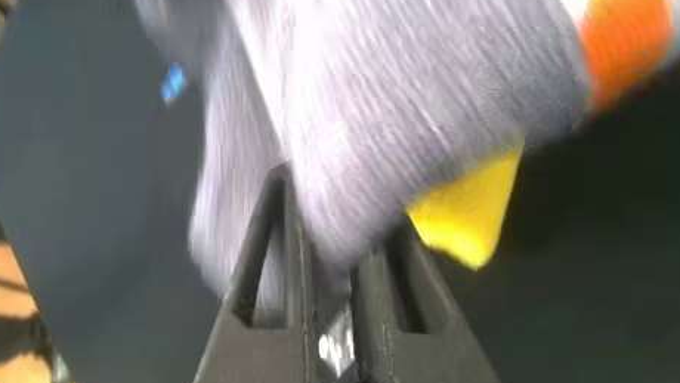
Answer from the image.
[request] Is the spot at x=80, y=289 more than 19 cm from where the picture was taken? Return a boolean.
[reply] true
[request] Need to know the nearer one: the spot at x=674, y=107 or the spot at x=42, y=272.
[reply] the spot at x=674, y=107
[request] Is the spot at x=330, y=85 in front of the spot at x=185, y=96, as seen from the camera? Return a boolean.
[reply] true
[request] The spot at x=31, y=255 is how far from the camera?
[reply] about 38.5 cm
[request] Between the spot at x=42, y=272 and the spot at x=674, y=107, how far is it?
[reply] about 42.5 cm
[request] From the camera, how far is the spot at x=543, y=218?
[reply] about 19.9 cm
